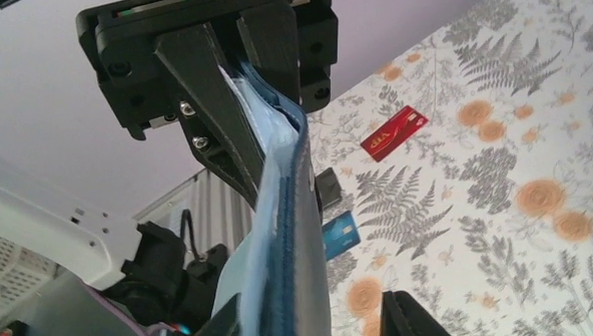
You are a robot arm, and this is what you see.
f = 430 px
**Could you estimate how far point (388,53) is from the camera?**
0.705 m

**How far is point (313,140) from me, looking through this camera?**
0.659 m

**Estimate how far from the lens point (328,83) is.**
0.204 m

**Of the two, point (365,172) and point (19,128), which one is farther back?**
Point (19,128)

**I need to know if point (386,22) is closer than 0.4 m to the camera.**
Nope

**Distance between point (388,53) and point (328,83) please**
0.541 m

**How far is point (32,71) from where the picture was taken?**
0.645 m

